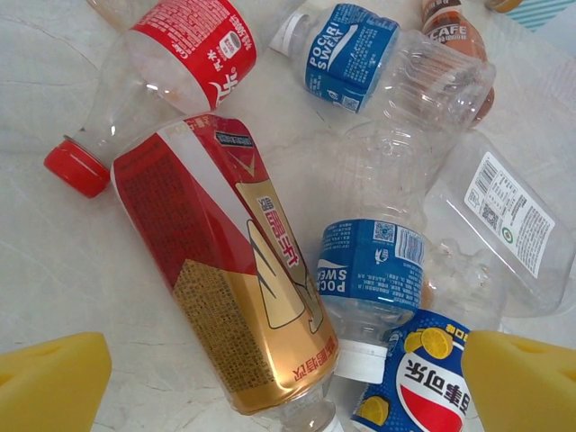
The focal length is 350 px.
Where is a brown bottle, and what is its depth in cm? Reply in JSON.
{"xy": [454, 27], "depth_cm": 30.2}
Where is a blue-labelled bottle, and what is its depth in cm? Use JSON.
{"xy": [373, 271], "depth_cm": 19.4}
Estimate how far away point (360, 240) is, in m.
0.20
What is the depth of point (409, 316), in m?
0.20
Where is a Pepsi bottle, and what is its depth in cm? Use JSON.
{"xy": [423, 377], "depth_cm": 19.4}
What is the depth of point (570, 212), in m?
0.39
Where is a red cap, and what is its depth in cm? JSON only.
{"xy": [76, 166], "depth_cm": 17.3}
